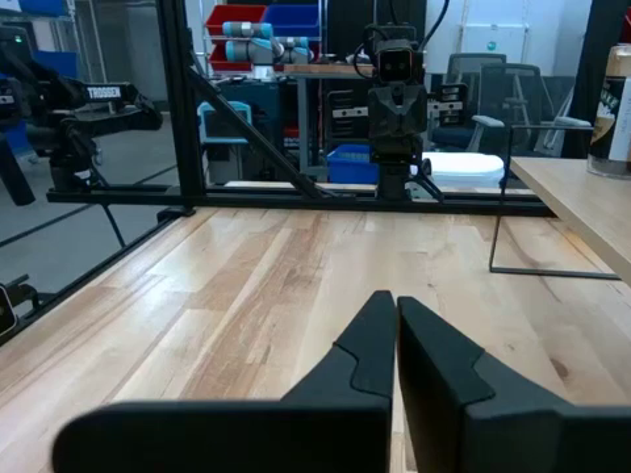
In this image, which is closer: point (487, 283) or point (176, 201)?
point (487, 283)
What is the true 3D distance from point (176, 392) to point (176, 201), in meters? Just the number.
0.513
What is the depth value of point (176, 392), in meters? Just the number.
0.344
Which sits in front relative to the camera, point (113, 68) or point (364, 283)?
point (364, 283)
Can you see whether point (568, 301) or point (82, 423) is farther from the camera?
point (568, 301)
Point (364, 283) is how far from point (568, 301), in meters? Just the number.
0.230
